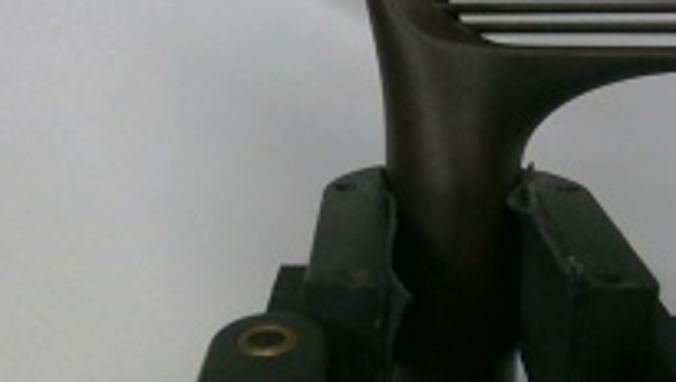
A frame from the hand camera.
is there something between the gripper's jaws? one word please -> yes
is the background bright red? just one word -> no
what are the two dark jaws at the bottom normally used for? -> they're used for gripping and holding objects.
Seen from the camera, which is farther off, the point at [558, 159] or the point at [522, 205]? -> The point at [558, 159], by depth.
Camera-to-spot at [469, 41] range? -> Roughly 88 mm from the viewpoint.
